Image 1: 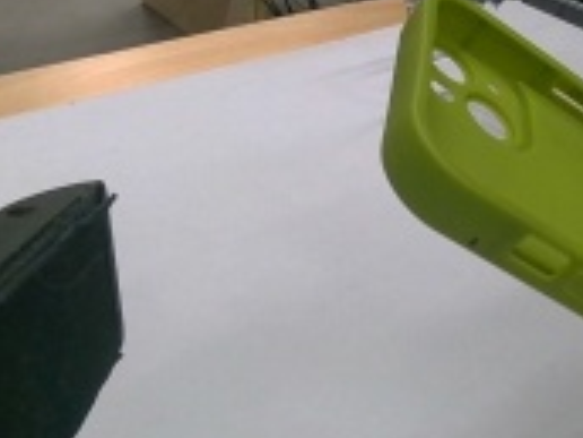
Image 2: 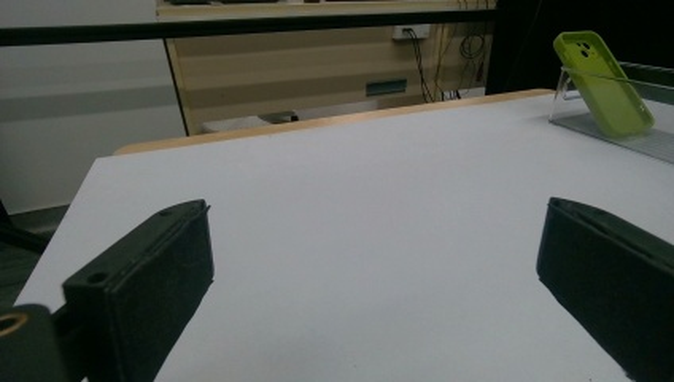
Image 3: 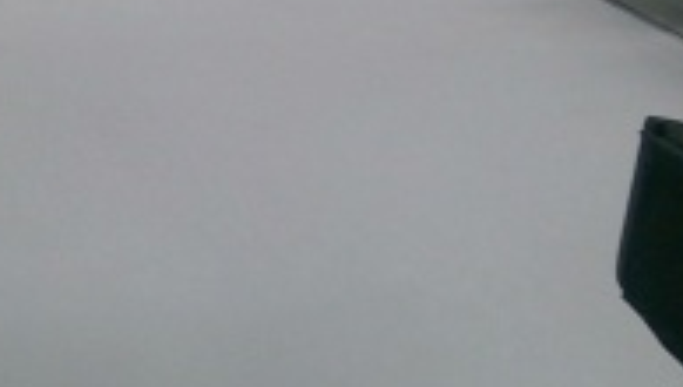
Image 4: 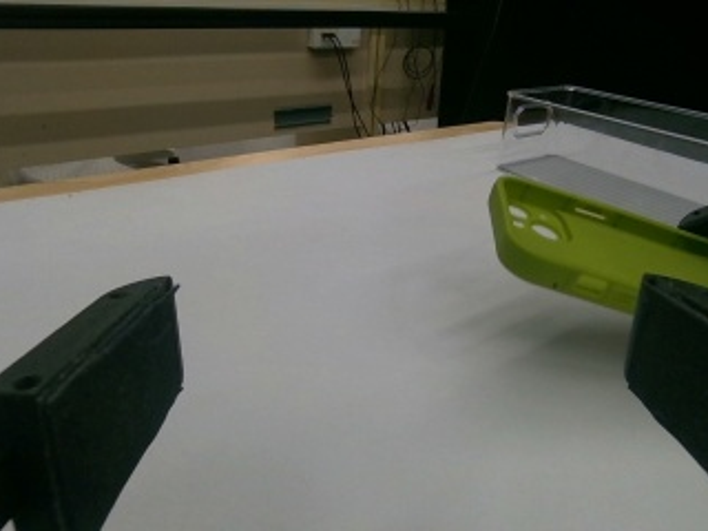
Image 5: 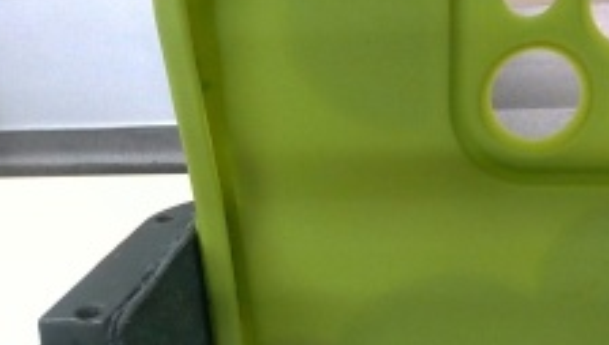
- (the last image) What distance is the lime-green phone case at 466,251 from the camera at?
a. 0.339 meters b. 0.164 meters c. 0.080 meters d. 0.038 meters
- c
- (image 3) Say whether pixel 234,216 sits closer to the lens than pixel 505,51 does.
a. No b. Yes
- b
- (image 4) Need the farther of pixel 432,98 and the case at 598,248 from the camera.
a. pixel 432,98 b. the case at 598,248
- a
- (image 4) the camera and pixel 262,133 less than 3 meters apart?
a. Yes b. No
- a
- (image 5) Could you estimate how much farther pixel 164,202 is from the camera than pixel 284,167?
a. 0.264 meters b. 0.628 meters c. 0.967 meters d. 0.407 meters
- a
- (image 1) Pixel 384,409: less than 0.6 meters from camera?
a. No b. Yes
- b
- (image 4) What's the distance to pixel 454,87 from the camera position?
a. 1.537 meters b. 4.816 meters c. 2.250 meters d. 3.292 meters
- a
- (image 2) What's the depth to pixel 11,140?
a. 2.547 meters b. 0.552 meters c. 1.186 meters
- c
